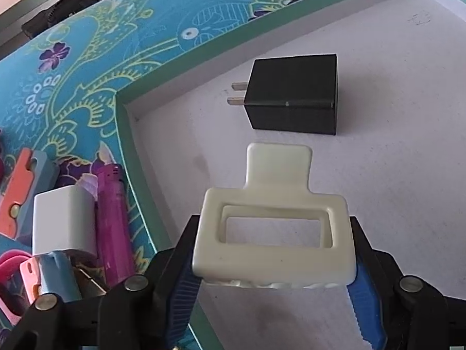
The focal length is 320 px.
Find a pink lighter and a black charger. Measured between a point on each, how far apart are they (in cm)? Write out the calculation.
Pink lighter: at (113, 220), depth ≈ 17.0 cm
Black charger: at (295, 96), depth ≈ 16.9 cm
Difference across the image ≈ 13.0 cm
Depth difference = 17.0 − 16.9 = 0.1 cm
Total distance = √(difference across the image² + depth difference²) = √(13.0² + 0.1²) = 13.0 cm
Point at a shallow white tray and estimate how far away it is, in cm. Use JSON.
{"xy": [141, 137], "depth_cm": 20.1}
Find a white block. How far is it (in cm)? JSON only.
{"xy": [64, 225], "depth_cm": 15.1}
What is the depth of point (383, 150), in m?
0.176
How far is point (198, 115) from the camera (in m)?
0.207
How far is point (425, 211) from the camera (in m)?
0.153
